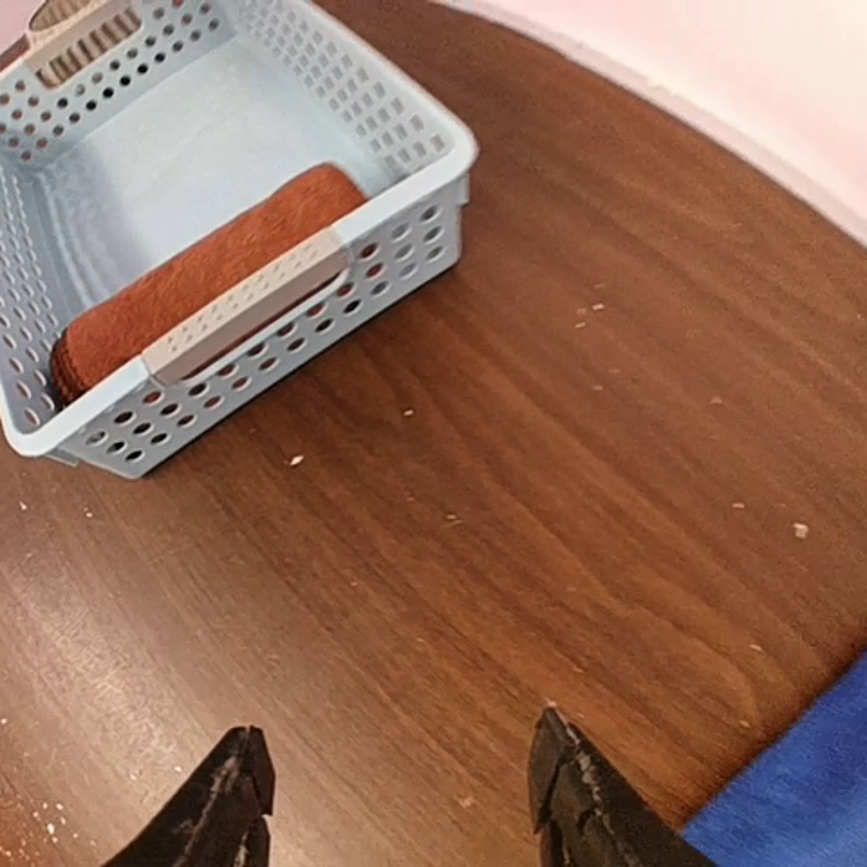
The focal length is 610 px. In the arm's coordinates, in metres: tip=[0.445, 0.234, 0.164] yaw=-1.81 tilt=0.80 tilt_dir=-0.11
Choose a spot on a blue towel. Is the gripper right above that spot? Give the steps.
Blue towel: pixel (858, 790)
Spot straight below the gripper: (451, 701)
Gap right in the image ≈ 0.148 m
Gap up in the image ≈ -0.049 m
Image right, in the arm's axes = (cos(yaw), sin(yaw)) = (cos(-1.81), sin(-1.81)) = (-0.237, -0.972)
Image up, in the arm's axes = (-sin(yaw), cos(yaw)) = (0.972, -0.237)
Move = gap right · image right + gap up · image up = 0.148 · (-0.237, -0.972) + (-0.049) · (0.972, -0.237) = (-0.083, -0.132) m
Target = tip + move = (0.445, 0.234) + (-0.083, -0.132) = (0.362, 0.102) m
Distance to move = √((-0.083)² + (-0.132)²) = 0.156 m
Lined up (within 0.02 m)? 0.156 ≥ 0.02, so no
